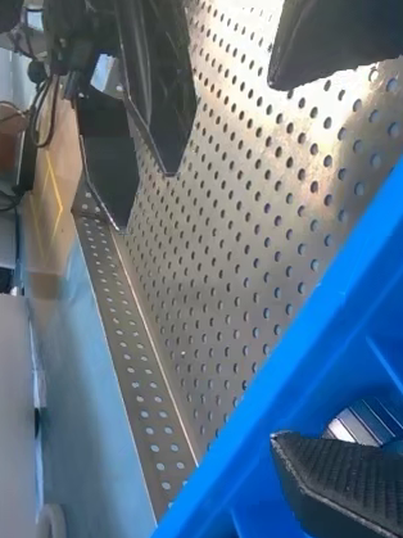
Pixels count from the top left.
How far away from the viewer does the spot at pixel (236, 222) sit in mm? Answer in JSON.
{"estimate_mm": 337}

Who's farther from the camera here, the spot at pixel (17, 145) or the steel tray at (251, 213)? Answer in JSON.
{"estimate": "spot at pixel (17, 145)"}

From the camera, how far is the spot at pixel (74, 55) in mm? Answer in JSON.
{"estimate_mm": 246}

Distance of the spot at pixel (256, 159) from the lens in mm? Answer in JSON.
{"estimate_mm": 327}

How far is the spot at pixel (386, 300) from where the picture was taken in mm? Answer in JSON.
{"estimate_mm": 159}

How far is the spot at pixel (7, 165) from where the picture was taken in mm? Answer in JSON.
{"estimate_mm": 1120}

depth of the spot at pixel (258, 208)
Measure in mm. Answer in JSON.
{"estimate_mm": 316}

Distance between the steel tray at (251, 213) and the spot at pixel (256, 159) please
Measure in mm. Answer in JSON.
{"estimate_mm": 35}

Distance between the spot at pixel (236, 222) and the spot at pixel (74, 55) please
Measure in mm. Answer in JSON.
{"estimate_mm": 140}

